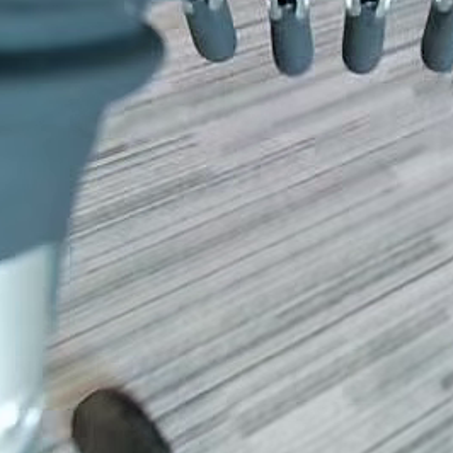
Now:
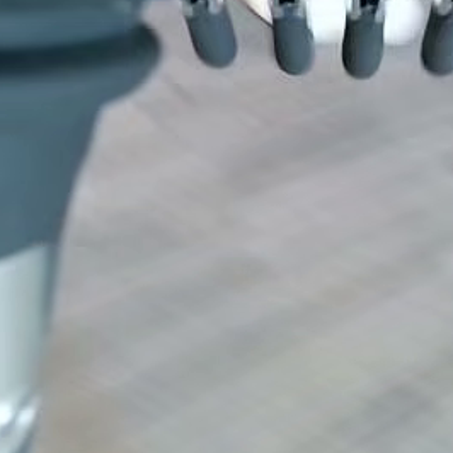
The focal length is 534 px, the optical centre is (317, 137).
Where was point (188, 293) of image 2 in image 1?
[148, 225]
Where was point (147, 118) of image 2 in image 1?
hidden
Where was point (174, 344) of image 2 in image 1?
[136, 271]
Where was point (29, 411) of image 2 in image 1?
on the gripper
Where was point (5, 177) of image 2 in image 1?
on the gripper
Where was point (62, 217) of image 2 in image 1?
on the gripper
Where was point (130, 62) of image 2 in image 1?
on the gripper
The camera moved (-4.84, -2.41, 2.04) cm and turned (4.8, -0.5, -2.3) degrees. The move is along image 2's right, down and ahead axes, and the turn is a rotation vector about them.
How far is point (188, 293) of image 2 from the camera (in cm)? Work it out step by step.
Match in image 1: (148, 225)
Lens distortion: small
Without the rotation = (148, 225) rotated by (-4.8, 0.5, 2.3) degrees = (146, 264)
Disparity in x = 146 - 188 = -42 px
Pixels from centre = 146 - 317 = -171 px
Depth = (focal length × move right - pixels from centre × move ahead) / disparity = (534 × (-4.84) - (-171) × 2.04) / (-42) = (-2584.56 - (-348.84)) / (-42) = -2235.72 / (-42) = 53.2 cm
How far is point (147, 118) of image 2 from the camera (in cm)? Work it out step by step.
Match in image 1: hidden, so can't triangulate
Estimated depth ≈ 63.9 cm
